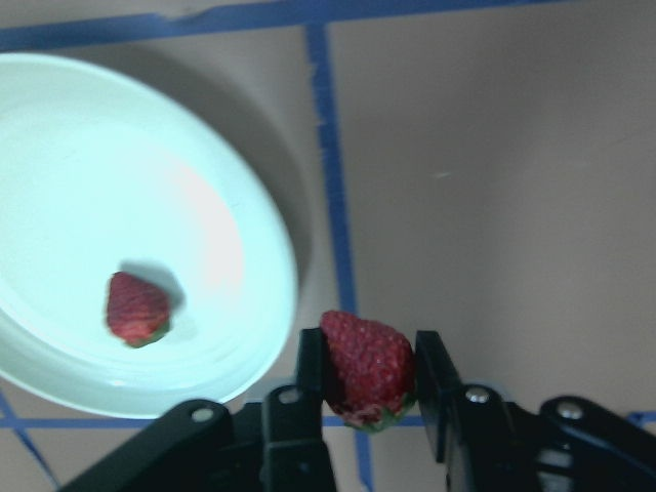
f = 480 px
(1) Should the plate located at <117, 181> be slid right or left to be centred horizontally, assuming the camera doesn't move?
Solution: Right
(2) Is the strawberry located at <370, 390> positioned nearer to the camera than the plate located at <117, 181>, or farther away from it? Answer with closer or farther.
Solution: Closer
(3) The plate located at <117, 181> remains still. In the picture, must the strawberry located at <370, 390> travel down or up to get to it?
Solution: Up
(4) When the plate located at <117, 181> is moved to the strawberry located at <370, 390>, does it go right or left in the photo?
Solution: Right
